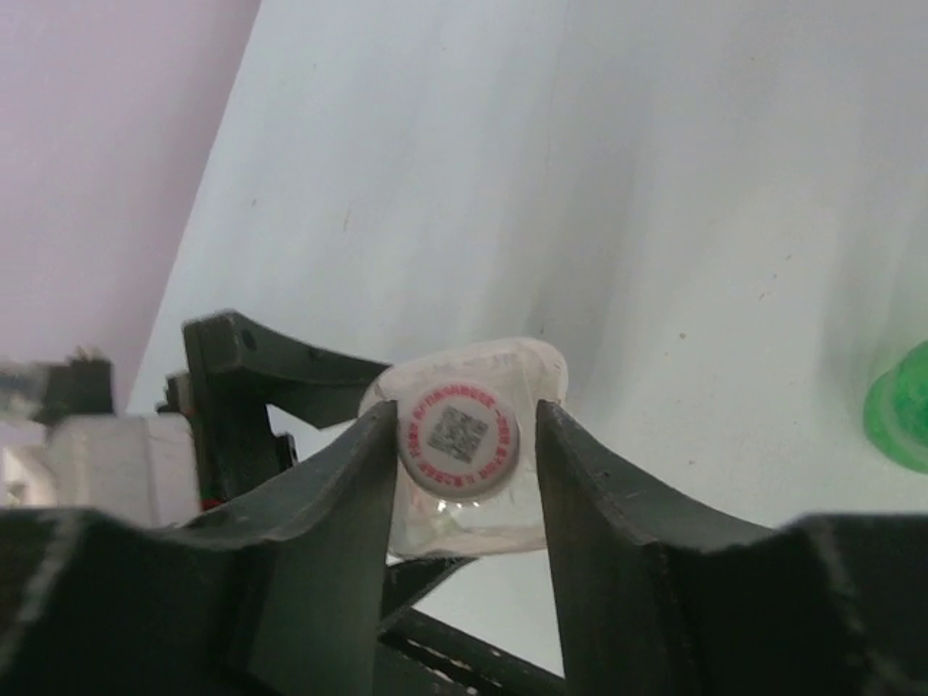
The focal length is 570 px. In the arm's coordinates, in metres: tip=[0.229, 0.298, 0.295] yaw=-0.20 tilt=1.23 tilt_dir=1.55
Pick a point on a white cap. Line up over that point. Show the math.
White cap: pixel (458, 435)
Where the gripper would land: (465, 415)
Gap right in the image ≈ 0.003 m
Gap up in the image ≈ -0.006 m
Image right, in the arm's axes = (cos(yaw), sin(yaw)) = (cos(-0.20), sin(-0.20)) = (0.980, -0.199)
Image up, in the arm's axes = (-sin(yaw), cos(yaw)) = (0.199, 0.980)
Move = gap right × image right + gap up × image up = 0.003 × (0.980, -0.199) + (-0.006) × (0.199, 0.980) = (0.002, -0.006) m
New position = tip + move = (0.229, 0.298) + (0.002, -0.006) = (0.231, 0.292) m
Distance to move = √(0.002² + (-0.006)²) = 0.006 m
Lined up before the move (within 0.02 m)? 0.006 < 0.02, so yes
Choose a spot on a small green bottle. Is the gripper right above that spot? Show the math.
Small green bottle: pixel (902, 411)
Where the gripper would land: (465, 415)
Gap right in the image ≈ 0.127 m
Gap up in the image ≈ 0.020 m
Image right, in the arm's axes = (cos(yaw), sin(yaw)) = (cos(-0.20), sin(-0.20)) = (0.980, -0.199)
Image up, in the arm's axes = (-sin(yaw), cos(yaw)) = (0.199, 0.980)
Move = gap right × image right + gap up × image up = 0.127 × (0.980, -0.199) + 0.020 × (0.199, 0.980) = (0.128, -0.006) m
New position = tip + move = (0.229, 0.298) + (0.128, -0.006) = (0.357, 0.292) m
Distance to move = √(0.128² + (-0.006)²) = 0.128 m
Lined up (within 0.02 m)? 0.128 ≥ 0.02, so no
